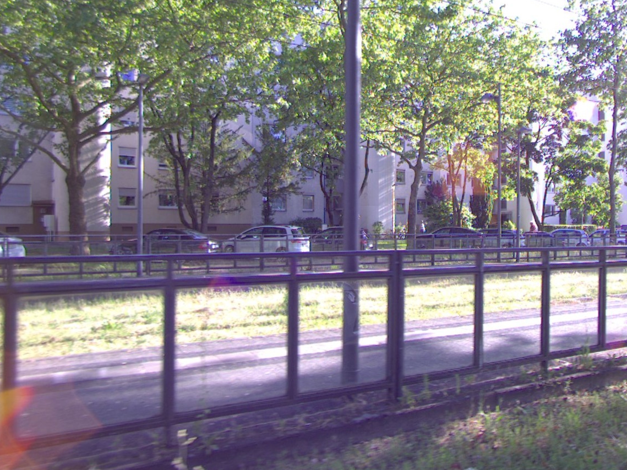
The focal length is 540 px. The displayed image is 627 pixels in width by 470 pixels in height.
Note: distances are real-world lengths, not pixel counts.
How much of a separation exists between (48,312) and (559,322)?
7.69 metres

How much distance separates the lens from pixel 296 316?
320 inches

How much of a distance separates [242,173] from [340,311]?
119ft

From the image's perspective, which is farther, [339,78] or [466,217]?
[466,217]

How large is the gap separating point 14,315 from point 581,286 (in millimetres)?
11039

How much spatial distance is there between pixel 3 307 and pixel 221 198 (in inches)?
1135

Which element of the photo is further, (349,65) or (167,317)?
(167,317)

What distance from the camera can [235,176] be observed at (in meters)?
43.8

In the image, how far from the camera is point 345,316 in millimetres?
8136

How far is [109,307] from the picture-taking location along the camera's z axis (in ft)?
30.4

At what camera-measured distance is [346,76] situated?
351cm

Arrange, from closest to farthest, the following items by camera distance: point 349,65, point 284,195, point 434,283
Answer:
point 349,65 → point 434,283 → point 284,195

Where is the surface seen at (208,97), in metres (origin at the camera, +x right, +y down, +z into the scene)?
(-3.90, -5.00, 20.83)

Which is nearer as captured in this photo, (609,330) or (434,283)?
(609,330)

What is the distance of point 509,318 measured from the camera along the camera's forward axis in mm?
6116

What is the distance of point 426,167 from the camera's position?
5451 cm

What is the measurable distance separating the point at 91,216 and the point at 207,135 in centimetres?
925

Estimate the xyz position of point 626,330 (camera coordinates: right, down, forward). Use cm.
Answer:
(298, 88, 492)

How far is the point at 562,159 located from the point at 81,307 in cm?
4122

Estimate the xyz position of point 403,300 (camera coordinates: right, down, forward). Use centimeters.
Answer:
(59, 41, 355)

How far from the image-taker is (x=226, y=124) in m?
43.3

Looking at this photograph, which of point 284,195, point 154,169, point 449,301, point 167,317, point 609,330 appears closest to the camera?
point 609,330

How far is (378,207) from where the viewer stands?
46.0 m
